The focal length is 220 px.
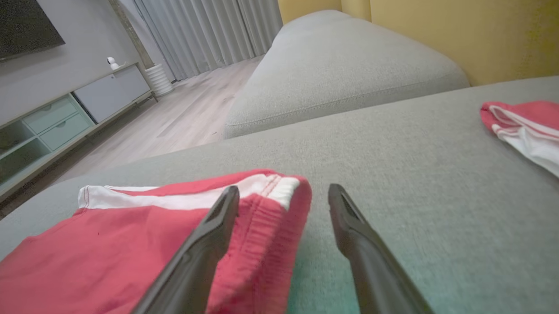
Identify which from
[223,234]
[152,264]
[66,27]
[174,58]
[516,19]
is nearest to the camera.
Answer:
[223,234]

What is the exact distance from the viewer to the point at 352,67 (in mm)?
516

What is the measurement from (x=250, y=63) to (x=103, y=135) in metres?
1.966

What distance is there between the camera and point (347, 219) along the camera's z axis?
0.272ft

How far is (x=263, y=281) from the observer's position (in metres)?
0.109

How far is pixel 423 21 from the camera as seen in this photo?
2.076ft

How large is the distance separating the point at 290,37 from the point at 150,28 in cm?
316.7

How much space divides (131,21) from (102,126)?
1.885 m

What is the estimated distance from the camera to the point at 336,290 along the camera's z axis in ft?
0.395

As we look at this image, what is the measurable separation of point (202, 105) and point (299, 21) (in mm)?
1082

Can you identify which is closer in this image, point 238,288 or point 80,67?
point 238,288

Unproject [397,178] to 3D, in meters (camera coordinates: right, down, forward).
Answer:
(0.095, 0.017, 0.176)

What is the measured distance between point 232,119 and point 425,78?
41.5 cm

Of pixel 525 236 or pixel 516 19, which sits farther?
pixel 516 19

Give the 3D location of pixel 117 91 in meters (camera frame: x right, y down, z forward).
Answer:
(-1.642, -0.661, 2.260)

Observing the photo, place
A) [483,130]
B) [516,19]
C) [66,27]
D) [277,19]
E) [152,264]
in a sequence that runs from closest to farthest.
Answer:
1. [152,264]
2. [483,130]
3. [516,19]
4. [66,27]
5. [277,19]

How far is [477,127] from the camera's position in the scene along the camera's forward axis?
8.08 inches

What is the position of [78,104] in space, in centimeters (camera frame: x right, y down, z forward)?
(-171.6, -45.3, 187.6)

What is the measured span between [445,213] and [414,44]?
578 mm

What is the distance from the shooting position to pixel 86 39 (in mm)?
2377

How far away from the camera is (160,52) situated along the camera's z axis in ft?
11.683

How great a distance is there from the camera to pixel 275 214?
0.111 meters

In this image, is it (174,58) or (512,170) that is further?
(174,58)
